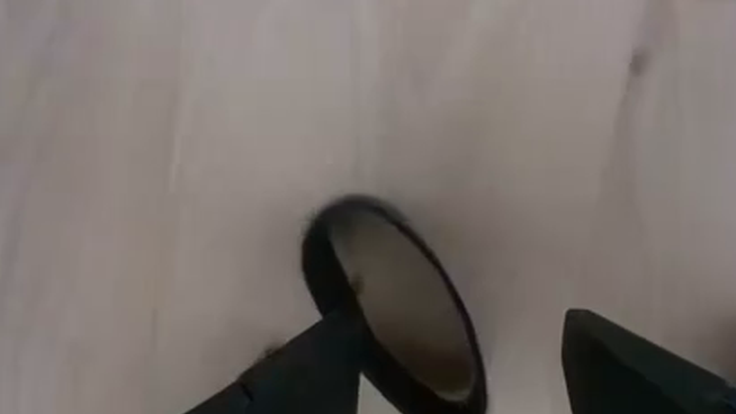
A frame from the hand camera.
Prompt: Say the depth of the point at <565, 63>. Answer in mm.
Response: 119

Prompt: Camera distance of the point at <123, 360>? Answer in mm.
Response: 138

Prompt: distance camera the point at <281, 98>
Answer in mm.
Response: 126

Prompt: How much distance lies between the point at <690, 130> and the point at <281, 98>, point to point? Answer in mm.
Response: 86

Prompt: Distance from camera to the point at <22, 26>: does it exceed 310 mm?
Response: no

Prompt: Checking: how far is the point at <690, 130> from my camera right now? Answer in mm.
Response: 117

